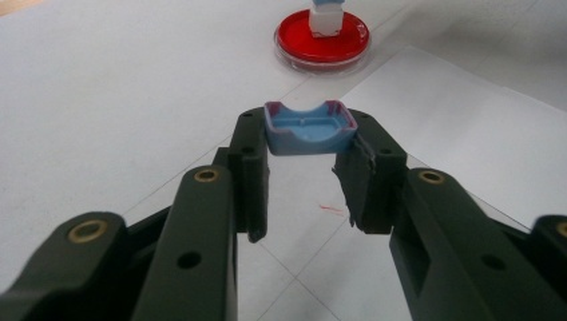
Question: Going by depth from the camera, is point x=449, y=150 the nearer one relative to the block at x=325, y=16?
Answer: Yes.

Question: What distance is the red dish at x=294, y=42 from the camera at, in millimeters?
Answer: 235

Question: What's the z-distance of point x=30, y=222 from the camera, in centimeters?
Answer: 15.8

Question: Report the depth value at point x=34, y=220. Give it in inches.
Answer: 6.3

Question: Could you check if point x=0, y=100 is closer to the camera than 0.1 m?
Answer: No.

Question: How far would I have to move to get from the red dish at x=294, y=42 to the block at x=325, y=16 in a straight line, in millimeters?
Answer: 30

